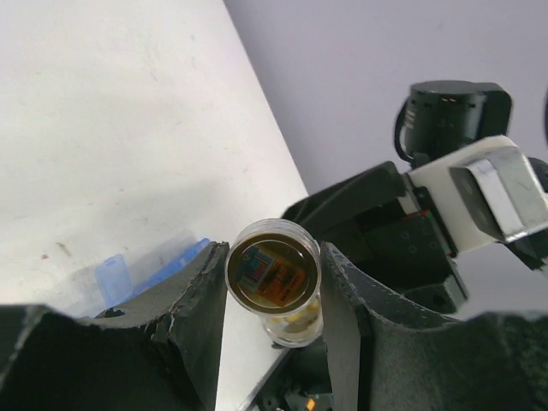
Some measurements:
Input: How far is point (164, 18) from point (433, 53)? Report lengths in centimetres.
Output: 45.0 cm.
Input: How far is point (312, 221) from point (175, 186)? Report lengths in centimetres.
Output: 24.4 cm.
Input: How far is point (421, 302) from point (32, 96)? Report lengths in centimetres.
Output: 36.8 cm.
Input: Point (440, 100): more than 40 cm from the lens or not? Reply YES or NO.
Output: NO.
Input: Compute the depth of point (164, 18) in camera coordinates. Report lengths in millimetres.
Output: 507 mm.
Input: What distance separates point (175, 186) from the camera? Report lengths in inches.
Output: 16.1 in.
